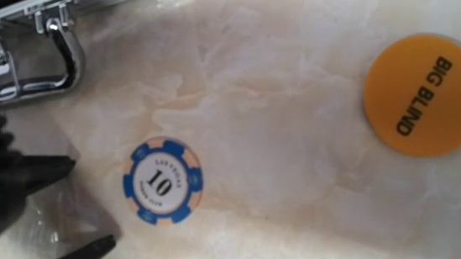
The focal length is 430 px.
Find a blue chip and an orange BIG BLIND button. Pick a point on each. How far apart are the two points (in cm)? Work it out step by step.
Blue chip: pixel (163, 186), depth ≈ 19.5 cm
Orange BIG BLIND button: pixel (426, 92), depth ≈ 15.9 cm
Gap in the image plane ≈ 11.6 cm
Depth gap = 19.5 − 15.9 = 3.6 cm
Distance = √(gap in the image plane² + depth gap²) = √(11.6² + 3.6²) = 12.1 cm
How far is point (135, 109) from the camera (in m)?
0.204
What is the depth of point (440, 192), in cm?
15.6
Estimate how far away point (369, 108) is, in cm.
16.6
